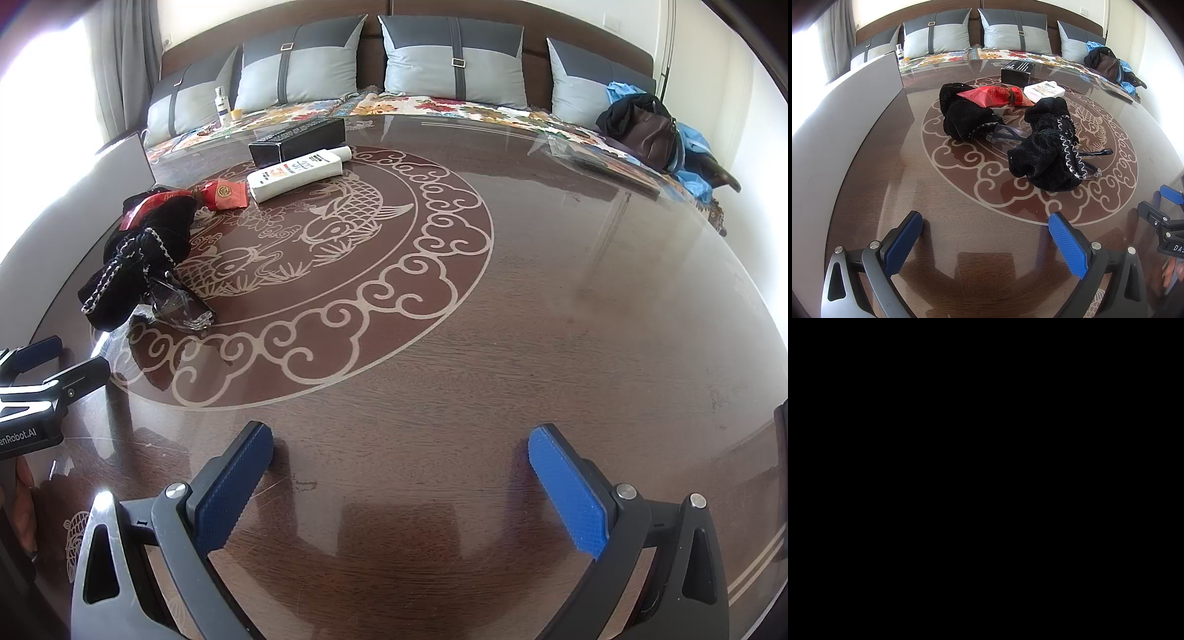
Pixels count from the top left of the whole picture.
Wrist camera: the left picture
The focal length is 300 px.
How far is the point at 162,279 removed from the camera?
138mm

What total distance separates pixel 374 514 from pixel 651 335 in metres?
0.188

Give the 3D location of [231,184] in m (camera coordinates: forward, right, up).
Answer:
(0.219, -0.152, 0.138)

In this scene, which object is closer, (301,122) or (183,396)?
(183,396)

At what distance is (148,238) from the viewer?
5.05 inches

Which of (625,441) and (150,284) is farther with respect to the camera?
(150,284)

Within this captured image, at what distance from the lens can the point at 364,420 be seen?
11.8 cm

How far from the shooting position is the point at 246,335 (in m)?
0.143

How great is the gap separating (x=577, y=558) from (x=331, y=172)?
31.1 centimetres

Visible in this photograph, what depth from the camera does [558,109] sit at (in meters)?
0.838

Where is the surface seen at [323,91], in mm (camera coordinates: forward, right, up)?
(846, -286, 942)

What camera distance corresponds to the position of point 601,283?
169 millimetres

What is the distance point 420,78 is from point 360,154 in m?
0.916

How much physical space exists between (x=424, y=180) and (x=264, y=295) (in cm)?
17.5

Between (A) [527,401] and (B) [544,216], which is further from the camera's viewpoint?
(B) [544,216]

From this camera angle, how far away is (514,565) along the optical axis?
8.2 centimetres

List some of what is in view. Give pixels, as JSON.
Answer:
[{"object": "pouch", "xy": [137, 265]}]

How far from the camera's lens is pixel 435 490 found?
102 mm
